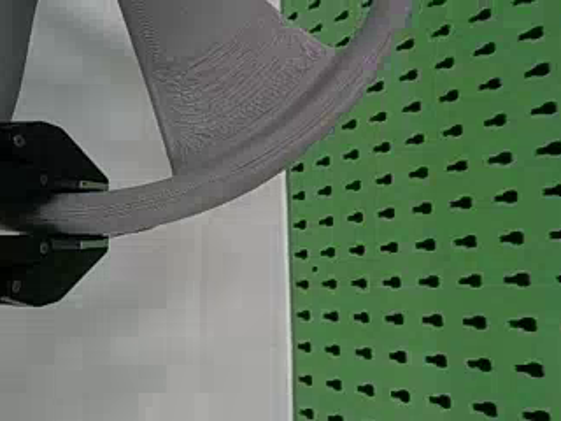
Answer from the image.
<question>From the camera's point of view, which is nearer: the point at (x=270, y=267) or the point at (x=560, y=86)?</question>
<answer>The point at (x=560, y=86).</answer>
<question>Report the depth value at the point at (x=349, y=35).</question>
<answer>63.7 cm.</answer>
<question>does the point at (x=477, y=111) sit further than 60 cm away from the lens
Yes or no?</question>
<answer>No.</answer>
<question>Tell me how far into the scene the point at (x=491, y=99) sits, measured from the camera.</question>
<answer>49.8 cm.</answer>
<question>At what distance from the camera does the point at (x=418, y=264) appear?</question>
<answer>52.4 cm.</answer>
